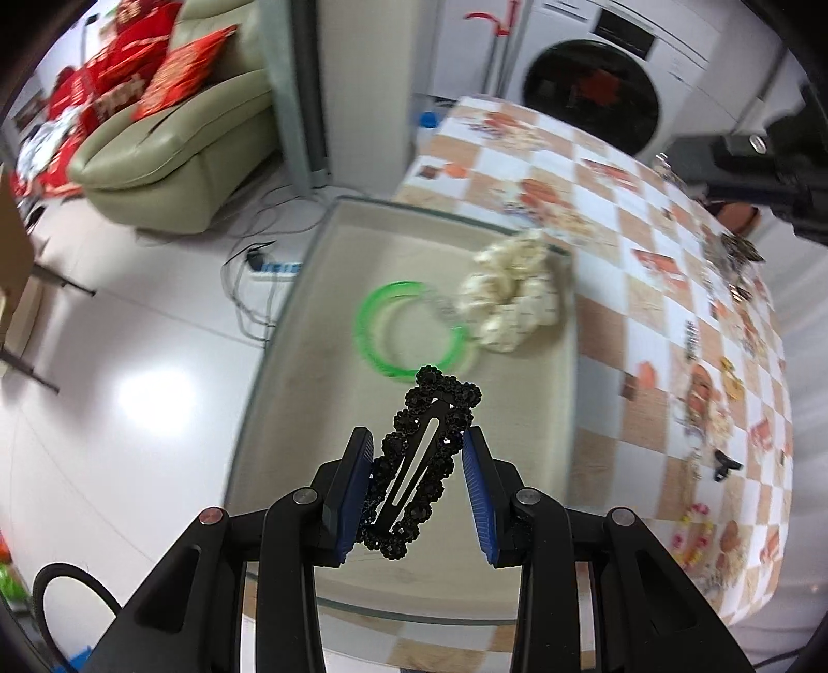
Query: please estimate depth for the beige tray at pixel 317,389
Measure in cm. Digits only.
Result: 21.4
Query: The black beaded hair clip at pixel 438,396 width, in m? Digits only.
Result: 0.026
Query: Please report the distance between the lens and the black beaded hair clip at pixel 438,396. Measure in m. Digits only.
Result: 0.127
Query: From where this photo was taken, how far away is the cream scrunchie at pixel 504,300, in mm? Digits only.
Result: 237
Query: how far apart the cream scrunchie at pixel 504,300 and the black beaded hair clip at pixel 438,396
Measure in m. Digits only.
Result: 0.137
